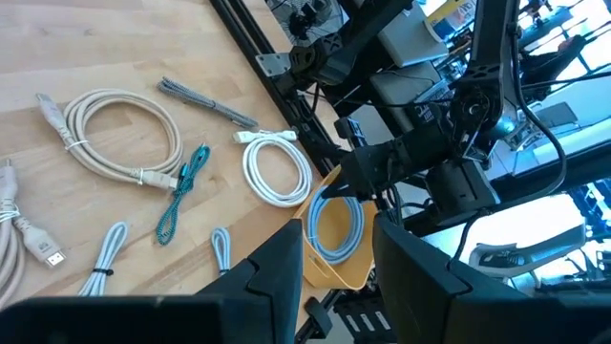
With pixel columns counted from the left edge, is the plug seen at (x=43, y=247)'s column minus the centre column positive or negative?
negative

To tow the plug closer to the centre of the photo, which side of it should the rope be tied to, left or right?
right

